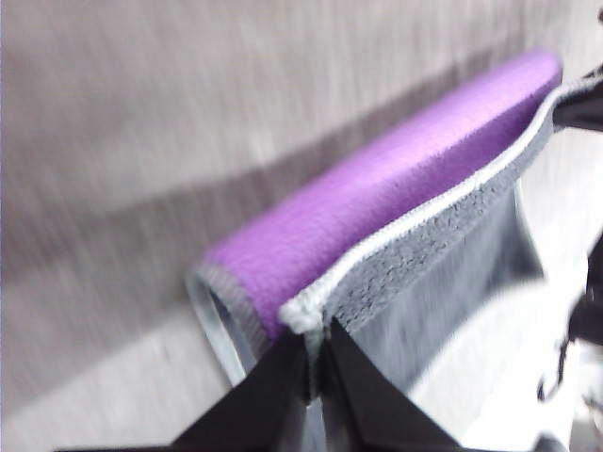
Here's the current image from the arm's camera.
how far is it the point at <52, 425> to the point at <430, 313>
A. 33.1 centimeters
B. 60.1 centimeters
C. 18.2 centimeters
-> C
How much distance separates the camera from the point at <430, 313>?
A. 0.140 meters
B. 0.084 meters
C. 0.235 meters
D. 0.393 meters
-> C
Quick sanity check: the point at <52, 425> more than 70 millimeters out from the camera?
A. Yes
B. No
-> A
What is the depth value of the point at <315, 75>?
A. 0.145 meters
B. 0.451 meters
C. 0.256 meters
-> A
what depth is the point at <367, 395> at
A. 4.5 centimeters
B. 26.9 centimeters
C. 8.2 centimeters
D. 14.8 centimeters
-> C
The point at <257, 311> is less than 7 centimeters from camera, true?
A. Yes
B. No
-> B
